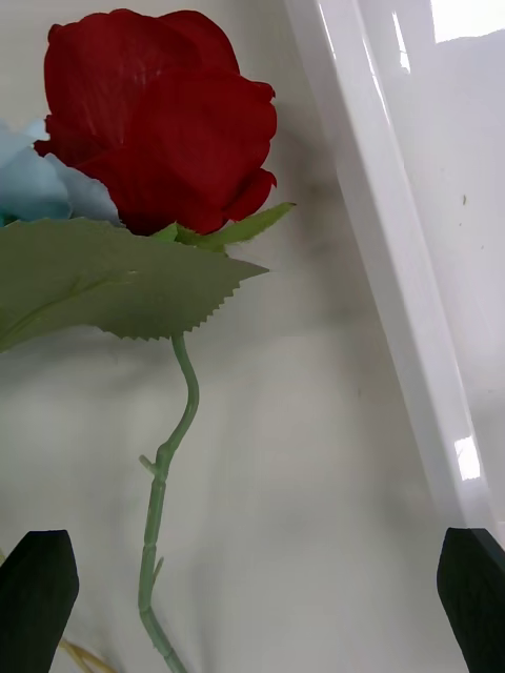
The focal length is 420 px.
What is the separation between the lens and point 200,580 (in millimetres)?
201

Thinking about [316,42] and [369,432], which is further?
[369,432]

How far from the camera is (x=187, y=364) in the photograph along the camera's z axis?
0.181m

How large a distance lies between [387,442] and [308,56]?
0.157 m

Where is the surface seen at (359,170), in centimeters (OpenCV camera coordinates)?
(3.9, -5.8, 14.3)

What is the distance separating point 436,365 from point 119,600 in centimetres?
18.9

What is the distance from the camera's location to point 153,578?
0.664 feet

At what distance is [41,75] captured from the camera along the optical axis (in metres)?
0.162

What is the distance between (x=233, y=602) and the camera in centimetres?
20.2

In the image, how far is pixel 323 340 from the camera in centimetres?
17.6

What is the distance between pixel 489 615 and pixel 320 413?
0.106 metres

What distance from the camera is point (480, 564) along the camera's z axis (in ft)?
0.271

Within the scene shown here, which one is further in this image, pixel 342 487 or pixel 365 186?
pixel 342 487

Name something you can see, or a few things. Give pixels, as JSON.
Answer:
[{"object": "broad leaf", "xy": [106, 283]}]

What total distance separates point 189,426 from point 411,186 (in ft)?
0.447

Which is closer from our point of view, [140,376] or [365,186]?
[365,186]

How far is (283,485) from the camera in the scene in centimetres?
18.9

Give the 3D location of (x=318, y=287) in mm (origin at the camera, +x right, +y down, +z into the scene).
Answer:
(29, -21, 172)
